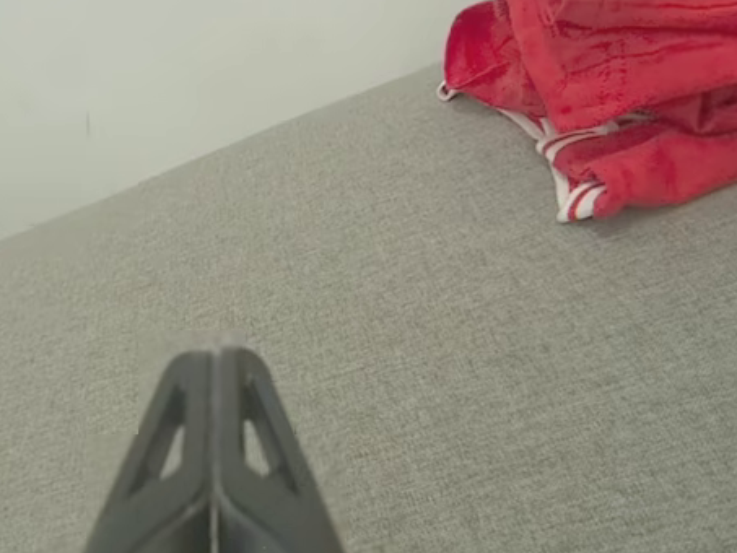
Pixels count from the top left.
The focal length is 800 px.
From the lens, the spot at pixel (677, 431) is about 0.21 m away.
Measured from the camera, the spot at pixel (581, 350) is 0.24 m away.
The distance between the lens and the spot at pixel (610, 243) is 0.27 m.
The photo places the spot at pixel (428, 57) at a depth of 0.62 m.
